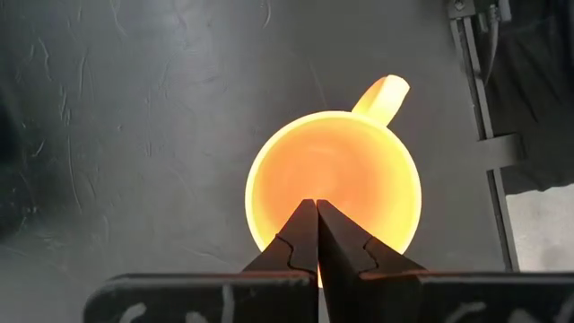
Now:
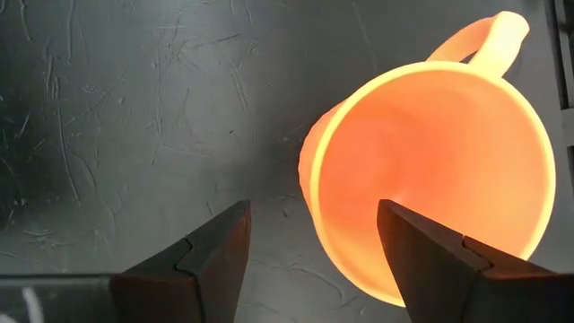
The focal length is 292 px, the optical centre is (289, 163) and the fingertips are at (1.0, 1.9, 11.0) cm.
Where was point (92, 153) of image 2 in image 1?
[94, 170]
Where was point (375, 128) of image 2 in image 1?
[322, 154]
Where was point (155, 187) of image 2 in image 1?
[144, 198]
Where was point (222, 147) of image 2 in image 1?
[200, 166]
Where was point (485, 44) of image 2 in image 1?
[376, 98]
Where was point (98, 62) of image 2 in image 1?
[102, 98]
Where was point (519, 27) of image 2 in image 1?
[401, 86]
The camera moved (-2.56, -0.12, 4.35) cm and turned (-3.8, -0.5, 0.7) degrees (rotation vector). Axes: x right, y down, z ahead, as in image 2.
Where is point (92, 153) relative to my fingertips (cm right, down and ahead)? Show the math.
Match in image 1: (94, 170)
Lens distortion: small
Without the rotation = (94, 170) rotated by (3.8, 0.5, -0.7) degrees = (98, 153)
Parallax in x = 98 - 92 = 6 px, too small to triangulate
Depth ≈ 18.1 cm
Right of the camera ≈ -12.4 cm
Down from the camera ≈ -0.6 cm
Offset = (right, down, depth) - fingertips = (-12.4, -0.6, 18.1) - (1.0, 1.9, 11.0) = (-13.4, -2.5, 7.1) cm
Is that point where the fingertips would close? no
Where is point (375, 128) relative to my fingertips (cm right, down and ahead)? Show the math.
Match in image 1: (322, 154)
Lens distortion: small
Without the rotation = (322, 154) rotated by (3.8, 0.5, -0.7) degrees = (325, 134)
Parallax in x = 325 - 375 = -50 px
Pixels from centre = 325 - 289 = 36 px
Depth = (focal length × move right - pixels from centre × move ahead) / parallax = (292 × (-2.56) - 36 × 4.35) / (-50) = (-747.52 - 156.6) / (-50) = -904.12 / (-50) = 18.1 cm
Right of the camera = (x - centre x) × depth / focal length = (375 - 289) × 18.1 / 292 = 5.3 cm
Down from the camera = (y - centre y) × depth / focal length = (128 - 163) × 18.1 / 292 = -2.2 cm
Offset = (right, down, depth) - fingertips = (5.3, -2.2, 18.1) - (1.0, 1.9, 11.0) = (4.3, -4.1, 7.1) cm
Is that point where the fingertips would close? no
